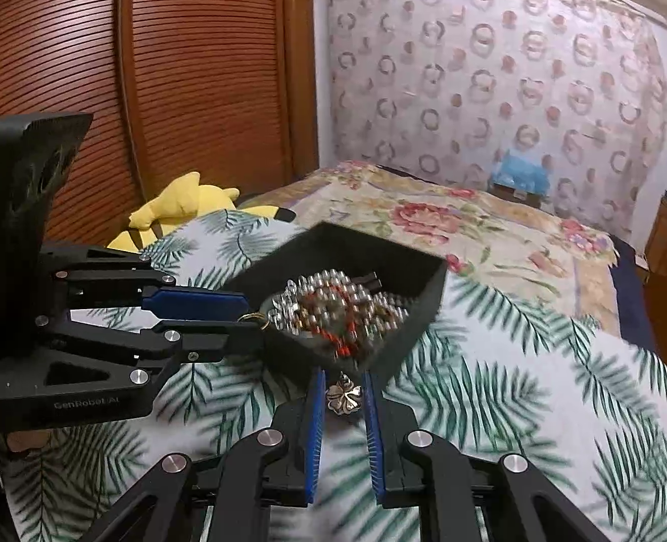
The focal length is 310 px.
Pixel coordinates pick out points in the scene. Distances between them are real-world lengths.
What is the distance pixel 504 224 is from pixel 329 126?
1671 mm

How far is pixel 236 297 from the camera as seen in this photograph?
16.8 centimetres

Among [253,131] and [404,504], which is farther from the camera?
[253,131]

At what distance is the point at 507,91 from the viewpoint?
143.3 cm

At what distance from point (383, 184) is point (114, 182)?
107.7cm

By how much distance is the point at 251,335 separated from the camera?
0.147 m

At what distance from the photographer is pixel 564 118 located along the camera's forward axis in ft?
4.255

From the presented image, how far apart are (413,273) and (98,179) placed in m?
0.969

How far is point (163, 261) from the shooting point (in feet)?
1.223

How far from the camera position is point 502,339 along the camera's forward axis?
230 mm

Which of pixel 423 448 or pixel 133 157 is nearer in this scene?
pixel 423 448

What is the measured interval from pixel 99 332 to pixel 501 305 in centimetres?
30.3

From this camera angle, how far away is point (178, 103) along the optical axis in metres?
0.847

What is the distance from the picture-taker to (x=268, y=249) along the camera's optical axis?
37.1 centimetres

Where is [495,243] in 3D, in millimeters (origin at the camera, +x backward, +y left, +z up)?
(-929, -531, 102)

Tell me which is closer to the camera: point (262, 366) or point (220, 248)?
point (262, 366)

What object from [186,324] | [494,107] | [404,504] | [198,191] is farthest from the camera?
[494,107]

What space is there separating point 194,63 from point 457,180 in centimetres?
168.6

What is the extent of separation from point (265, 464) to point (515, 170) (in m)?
2.022

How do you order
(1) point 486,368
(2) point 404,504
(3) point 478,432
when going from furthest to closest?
(1) point 486,368
(3) point 478,432
(2) point 404,504

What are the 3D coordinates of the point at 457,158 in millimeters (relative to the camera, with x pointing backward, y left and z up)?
(-1834, -797, 753)

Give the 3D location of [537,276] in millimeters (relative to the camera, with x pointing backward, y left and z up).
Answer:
(-765, -589, -3)

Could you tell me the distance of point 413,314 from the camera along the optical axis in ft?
0.627
